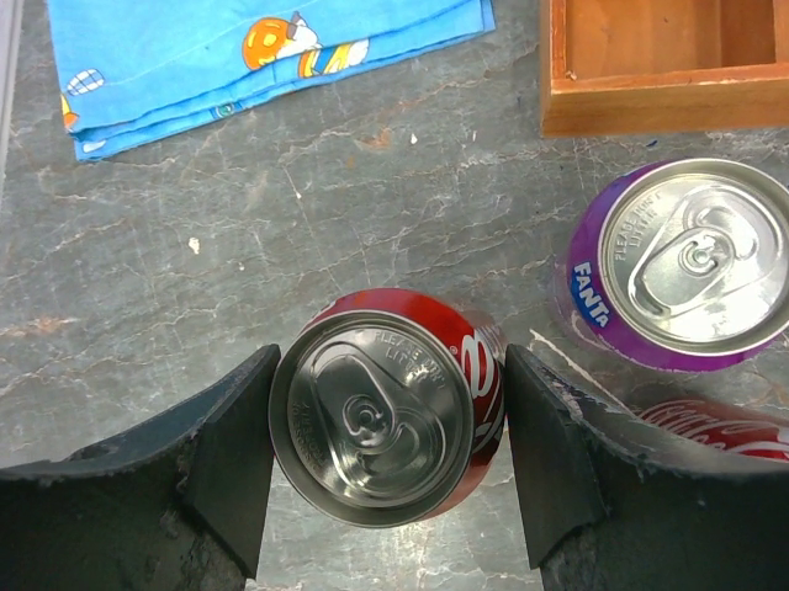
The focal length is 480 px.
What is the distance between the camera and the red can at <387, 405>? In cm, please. 11.6cm.
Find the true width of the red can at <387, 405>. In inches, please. 2.4in.
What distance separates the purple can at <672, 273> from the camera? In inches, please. 5.1in.
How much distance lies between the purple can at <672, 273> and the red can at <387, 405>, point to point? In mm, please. 85mm.
